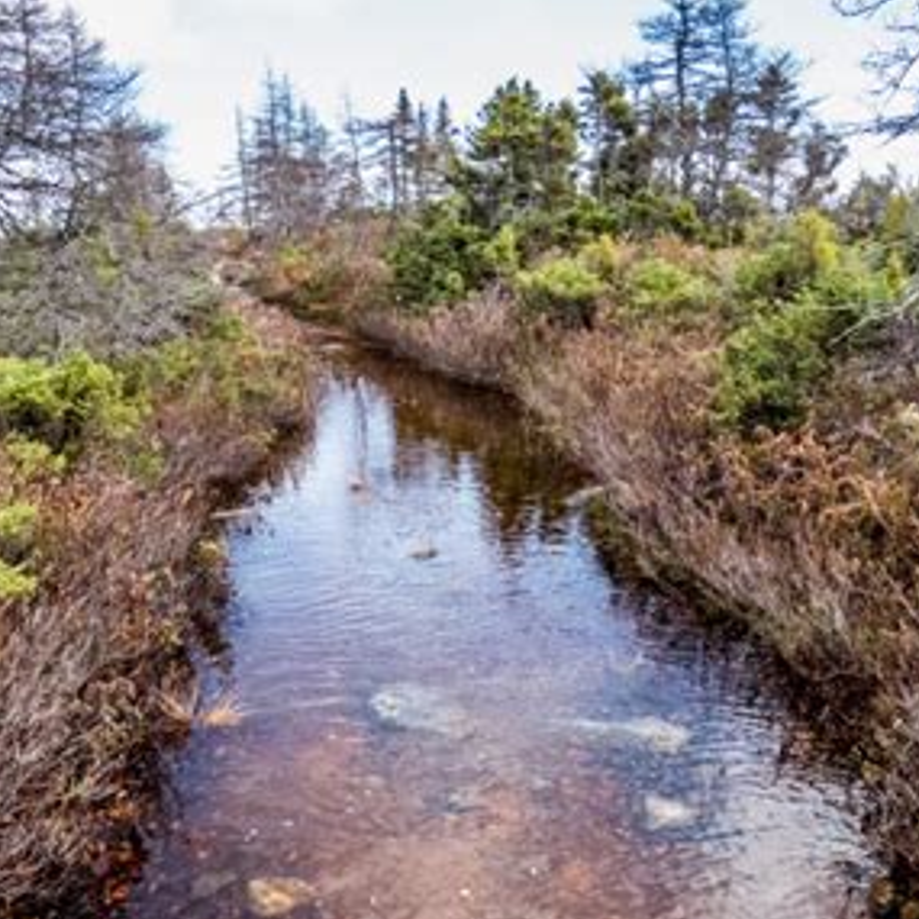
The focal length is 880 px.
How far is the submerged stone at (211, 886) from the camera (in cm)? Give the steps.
Endpoints: (189, 894), (237, 875)
Real span ≈ 26.6 cm
Apparent span = sqrt((237 - 189)^2 + (894 - 875)^2) = 52 px
Depth = focal length * real span / apparent span = 880 * 26.6 / 52 = 450.2 cm
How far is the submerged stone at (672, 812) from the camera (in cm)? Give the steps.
Endpoints: (644, 811), (695, 811)
Real span ≈ 29.8 cm
Apparent span = 695 - 644 = 51 px
Depth = focal length * real span / apparent span = 880 * 29.8 / 51 = 514.2 cm
